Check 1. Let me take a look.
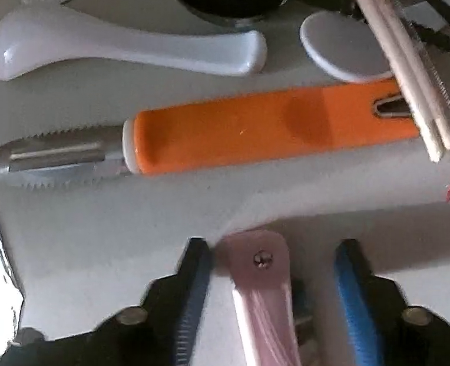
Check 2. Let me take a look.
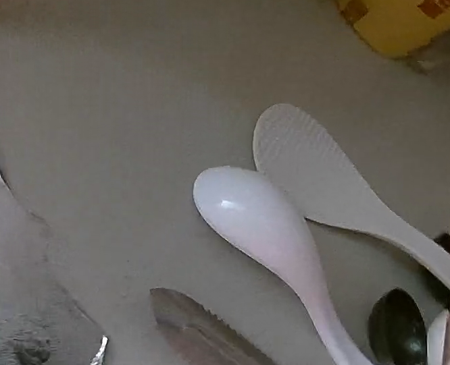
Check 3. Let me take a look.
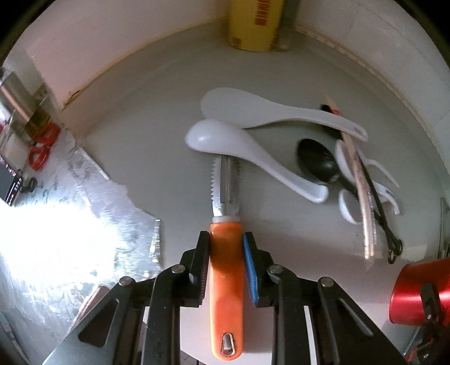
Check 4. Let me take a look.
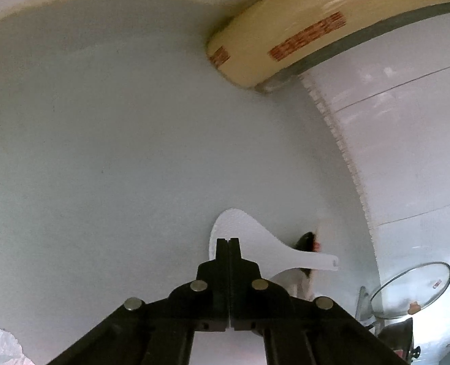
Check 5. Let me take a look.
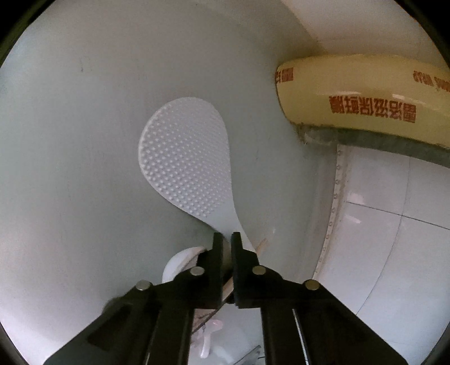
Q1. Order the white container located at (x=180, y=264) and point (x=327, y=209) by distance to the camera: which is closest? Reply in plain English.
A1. The white container located at (x=180, y=264) is nearer.

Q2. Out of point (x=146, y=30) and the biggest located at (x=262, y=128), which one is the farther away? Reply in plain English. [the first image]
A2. Point (x=146, y=30) lies farther out.

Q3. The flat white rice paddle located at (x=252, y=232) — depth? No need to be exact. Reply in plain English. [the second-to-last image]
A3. 169mm, roughly.

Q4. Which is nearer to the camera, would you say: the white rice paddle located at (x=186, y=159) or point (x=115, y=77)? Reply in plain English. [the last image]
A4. Point (x=115, y=77) is nearer.

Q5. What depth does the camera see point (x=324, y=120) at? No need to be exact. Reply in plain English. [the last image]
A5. Around 154mm.

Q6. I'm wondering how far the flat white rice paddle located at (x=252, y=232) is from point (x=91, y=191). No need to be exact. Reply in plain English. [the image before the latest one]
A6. My estimate is 125mm.

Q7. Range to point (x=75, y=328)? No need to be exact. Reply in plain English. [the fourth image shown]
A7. Its depth is about 64mm.

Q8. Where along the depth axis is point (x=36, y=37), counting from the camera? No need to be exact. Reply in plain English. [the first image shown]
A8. Close to 108mm.

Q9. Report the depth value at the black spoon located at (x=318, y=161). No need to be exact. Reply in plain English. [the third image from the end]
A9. I'd estimate 135mm.

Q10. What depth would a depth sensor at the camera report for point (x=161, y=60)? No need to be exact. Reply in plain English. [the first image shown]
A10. It's about 111mm away.

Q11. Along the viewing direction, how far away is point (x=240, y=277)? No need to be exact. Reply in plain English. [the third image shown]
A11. Its depth is about 104mm.

